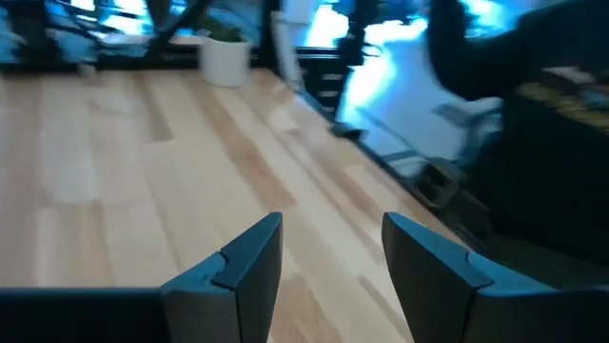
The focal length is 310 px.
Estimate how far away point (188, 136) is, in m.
0.404
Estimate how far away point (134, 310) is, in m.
0.035
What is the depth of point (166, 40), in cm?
52.2
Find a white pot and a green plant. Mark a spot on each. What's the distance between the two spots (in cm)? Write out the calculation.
White pot: at (223, 56), depth ~ 51.0 cm
Green plant: at (223, 31), depth ~ 51.1 cm
Offset in the image plane ~ 4.2 cm
Depth offset = 51.1 - 51.0 = 0.1 cm
Distance = sqrt(offset in the image plane**2 + depth offset**2) = sqrt(4.2**2 + 0.1**2) = 4.2 cm
